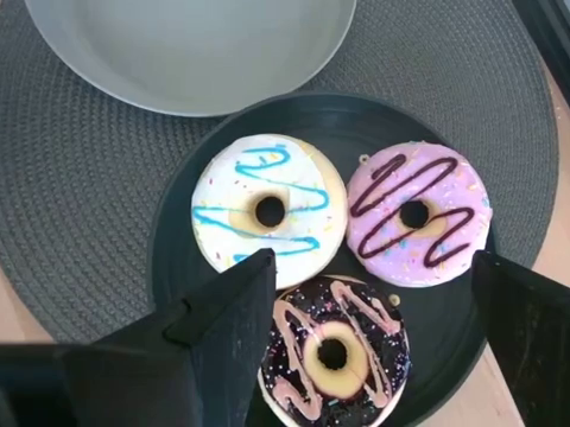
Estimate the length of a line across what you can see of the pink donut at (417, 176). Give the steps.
Actual size ≈ 7.9 cm
Opposite edges: (420, 142), (420, 286)
Size in pixels = 286 − 142 = 144 px
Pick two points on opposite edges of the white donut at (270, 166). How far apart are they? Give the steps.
Actual size ≈ 8.0 cm
Opposite edges: (196, 187), (344, 230)
Size in pixels = √((344 − 196)² + (230 − 187)²) = 154 px
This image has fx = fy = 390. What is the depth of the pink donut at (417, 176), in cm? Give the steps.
Depth = focal length × actual size ÷ size in pixels = 390 × 7.9 ÷ 144 = 21.4 cm
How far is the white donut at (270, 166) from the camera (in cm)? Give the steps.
Depth = focal length × actual size ÷ size in pixels = 390 × 8.0 ÷ 154 = 20.3 cm
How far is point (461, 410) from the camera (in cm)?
23.7
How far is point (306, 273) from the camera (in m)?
0.196
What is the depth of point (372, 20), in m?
0.265
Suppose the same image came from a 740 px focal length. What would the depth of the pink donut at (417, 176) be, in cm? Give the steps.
Depth = focal length × actual size ÷ size in pixels = 740 × 7.9 ÷ 144 = 40.6 cm
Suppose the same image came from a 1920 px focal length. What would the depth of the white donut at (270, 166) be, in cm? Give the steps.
Depth = focal length × actual size ÷ size in pixels = 1920 × 8.0 ÷ 154 = 99.7 cm
